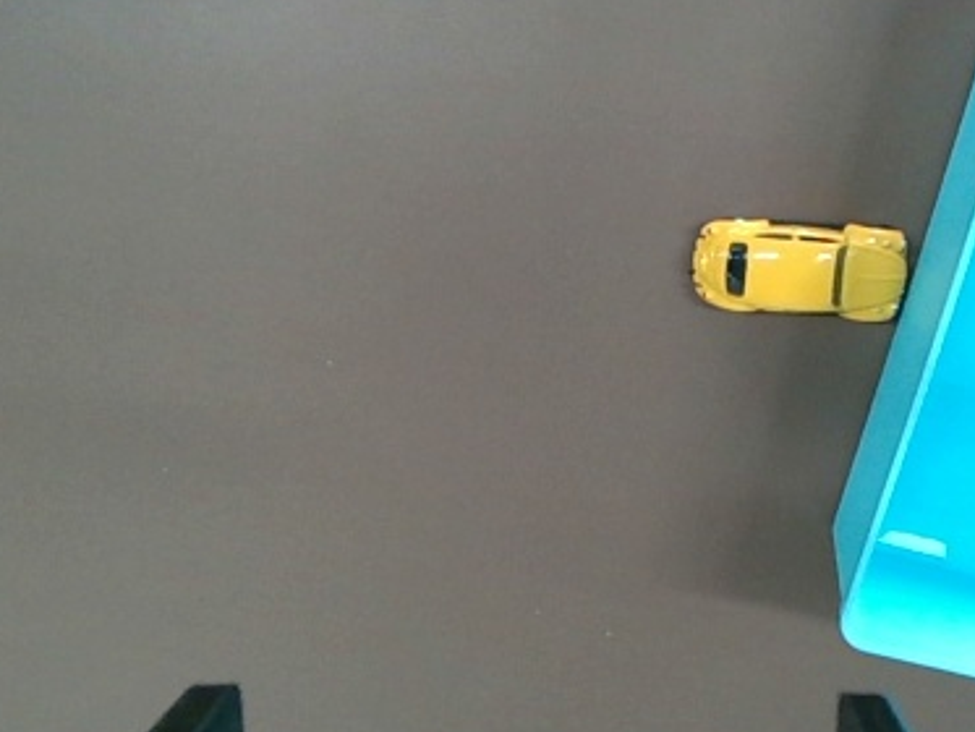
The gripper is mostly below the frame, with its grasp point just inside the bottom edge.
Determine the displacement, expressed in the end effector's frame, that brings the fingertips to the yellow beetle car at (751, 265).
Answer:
Right by 3.2 in, up by 2.4 in and forward by 13.5 in
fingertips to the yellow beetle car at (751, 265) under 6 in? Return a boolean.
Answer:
False
